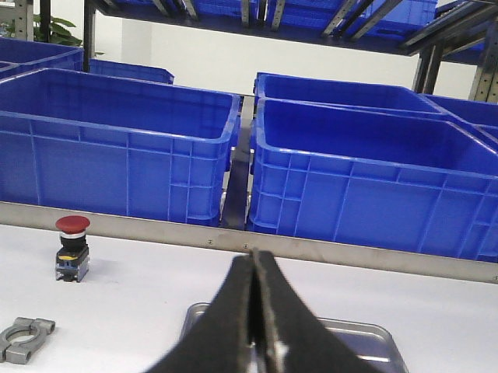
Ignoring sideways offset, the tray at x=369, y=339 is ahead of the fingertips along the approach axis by 10 in.
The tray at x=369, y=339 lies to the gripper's right.
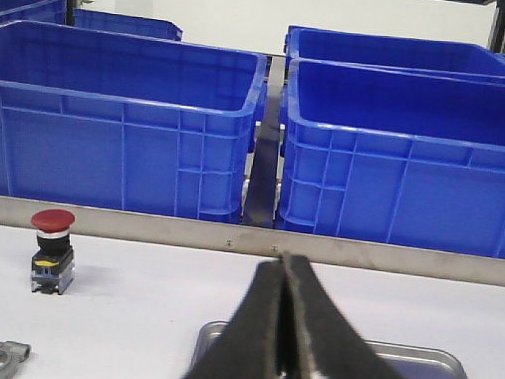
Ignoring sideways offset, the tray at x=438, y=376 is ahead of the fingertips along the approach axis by 9 in.
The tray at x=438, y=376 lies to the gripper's right.
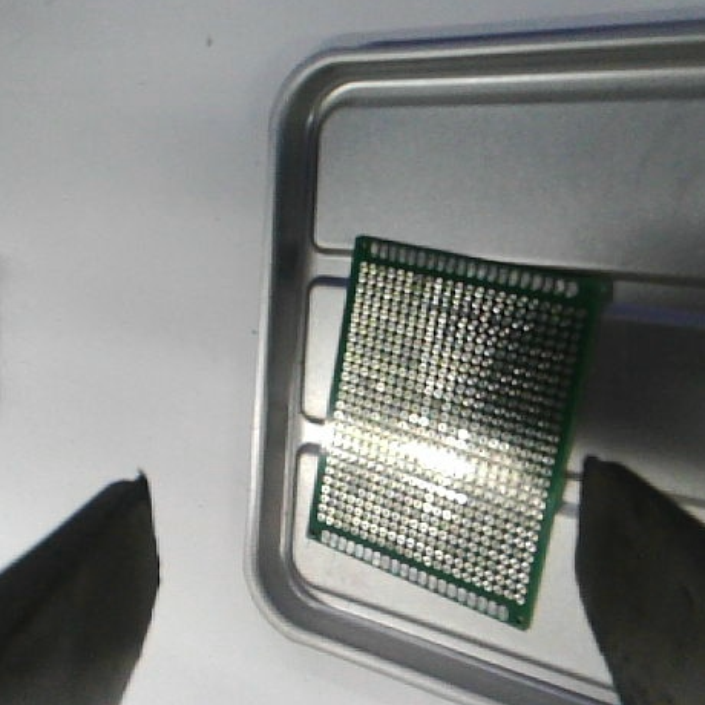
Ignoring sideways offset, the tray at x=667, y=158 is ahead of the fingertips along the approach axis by 2 in.
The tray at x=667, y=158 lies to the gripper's right.
